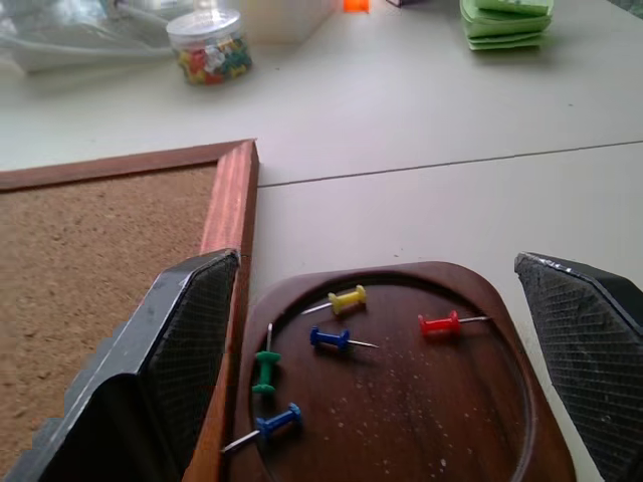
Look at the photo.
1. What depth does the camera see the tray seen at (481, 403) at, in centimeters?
11.9
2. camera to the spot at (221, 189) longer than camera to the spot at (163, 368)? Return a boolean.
True
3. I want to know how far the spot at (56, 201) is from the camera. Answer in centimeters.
21.5
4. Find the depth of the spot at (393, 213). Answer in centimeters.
19.1
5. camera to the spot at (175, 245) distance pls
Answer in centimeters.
17.9
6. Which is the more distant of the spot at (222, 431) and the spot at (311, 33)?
spot at (311, 33)
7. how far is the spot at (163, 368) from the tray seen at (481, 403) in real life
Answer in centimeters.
9.8
